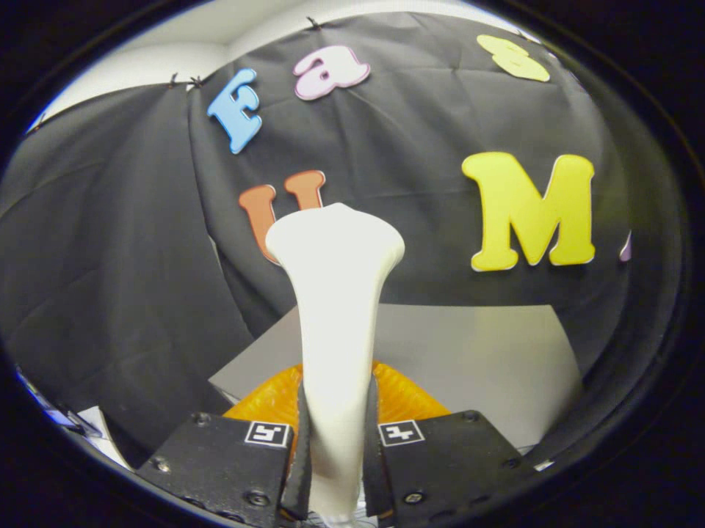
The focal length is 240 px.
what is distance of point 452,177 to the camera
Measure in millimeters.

roughly 465 mm

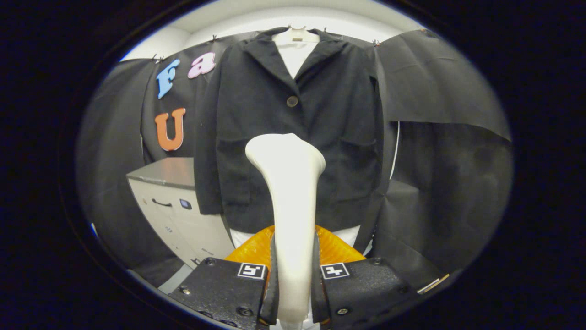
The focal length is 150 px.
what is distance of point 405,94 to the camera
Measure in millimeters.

roughly 506 mm

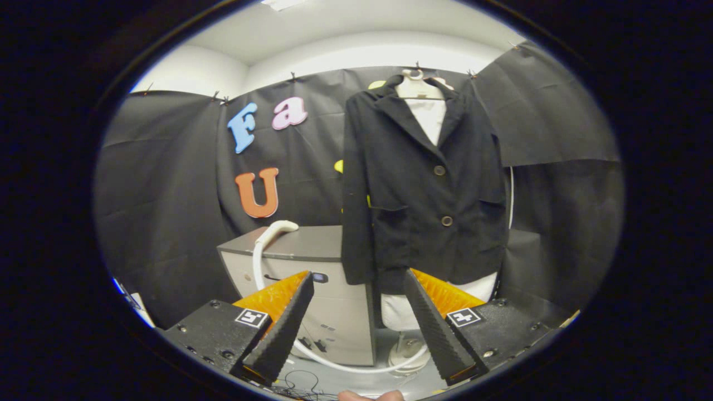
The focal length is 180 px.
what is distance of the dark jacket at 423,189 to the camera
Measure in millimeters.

roughly 381 mm

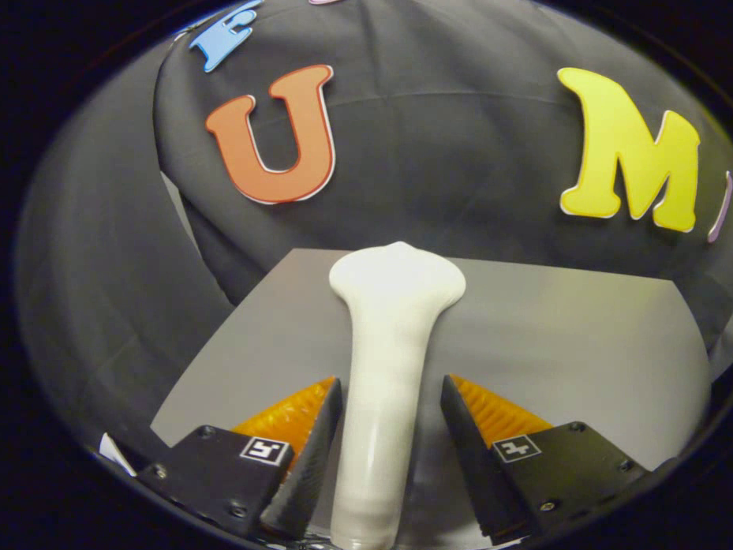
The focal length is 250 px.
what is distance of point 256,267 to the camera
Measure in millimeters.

roughly 549 mm

